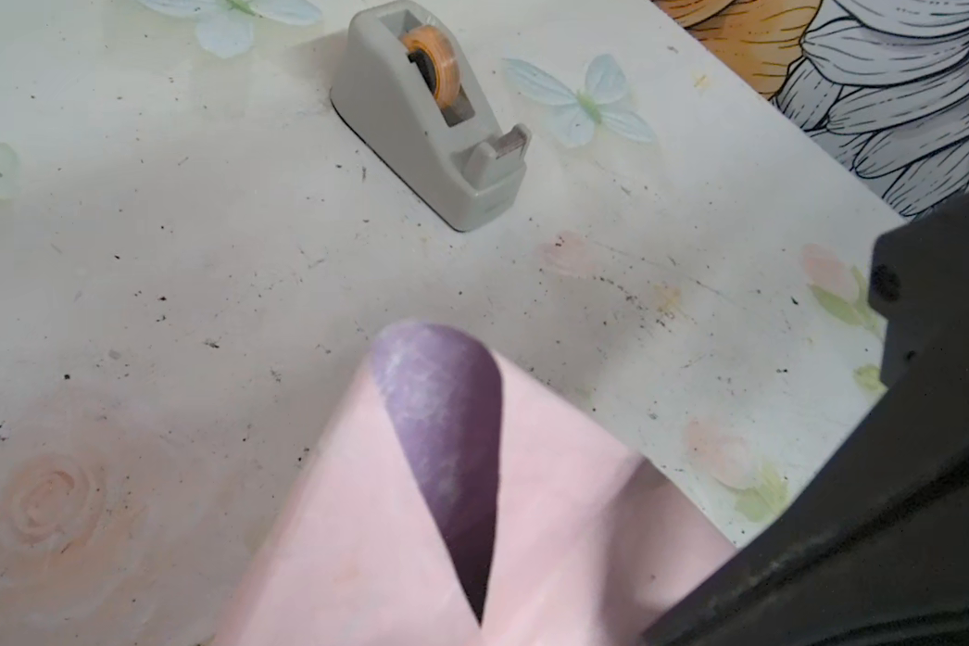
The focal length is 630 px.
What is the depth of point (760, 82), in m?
0.567
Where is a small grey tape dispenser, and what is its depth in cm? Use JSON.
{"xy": [425, 115], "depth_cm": 32.8}
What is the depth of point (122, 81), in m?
0.336
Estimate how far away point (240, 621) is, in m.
0.090
